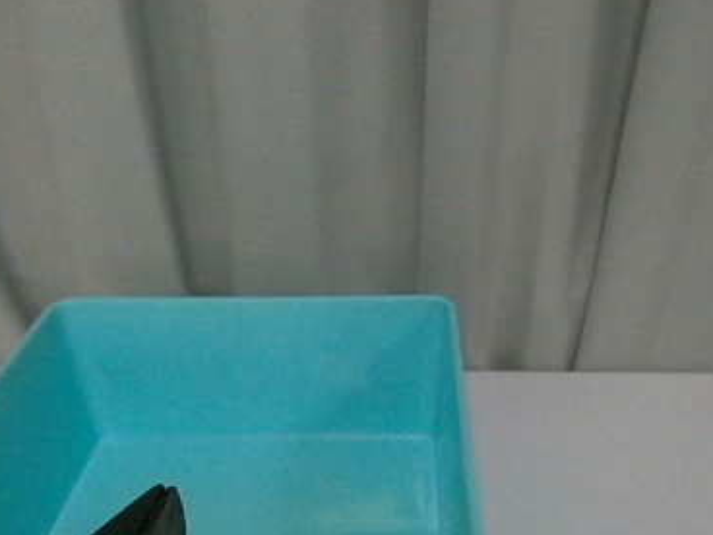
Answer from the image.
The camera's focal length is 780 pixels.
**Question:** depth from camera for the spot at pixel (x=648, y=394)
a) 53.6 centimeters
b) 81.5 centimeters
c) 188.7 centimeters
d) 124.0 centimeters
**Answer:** a

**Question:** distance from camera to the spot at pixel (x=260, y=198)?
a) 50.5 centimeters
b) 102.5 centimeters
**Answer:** a

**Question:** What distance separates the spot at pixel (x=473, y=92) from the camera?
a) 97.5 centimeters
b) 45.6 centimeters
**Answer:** b

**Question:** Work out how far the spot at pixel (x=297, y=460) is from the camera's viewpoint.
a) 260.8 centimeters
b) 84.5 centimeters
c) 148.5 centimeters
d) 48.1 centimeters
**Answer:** d

